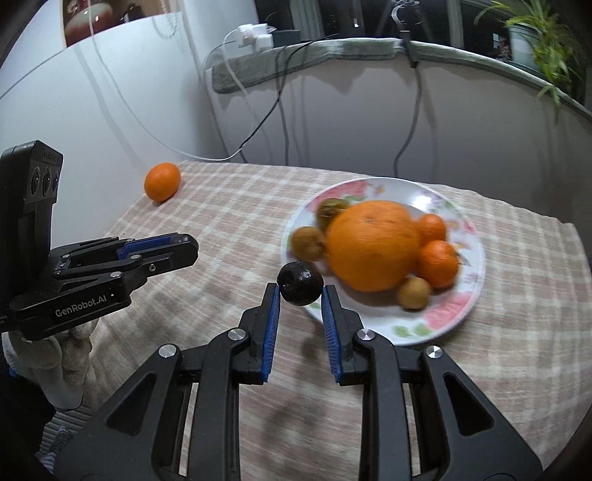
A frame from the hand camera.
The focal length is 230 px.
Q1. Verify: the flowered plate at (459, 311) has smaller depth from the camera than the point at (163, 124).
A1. Yes

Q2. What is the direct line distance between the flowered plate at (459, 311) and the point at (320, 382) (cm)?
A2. 10.9 cm

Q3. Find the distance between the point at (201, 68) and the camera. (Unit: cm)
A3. 42.4 cm

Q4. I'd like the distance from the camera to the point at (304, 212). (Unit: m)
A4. 0.218 m

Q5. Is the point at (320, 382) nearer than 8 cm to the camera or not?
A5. No

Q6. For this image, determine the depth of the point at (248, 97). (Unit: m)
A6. 0.450 m

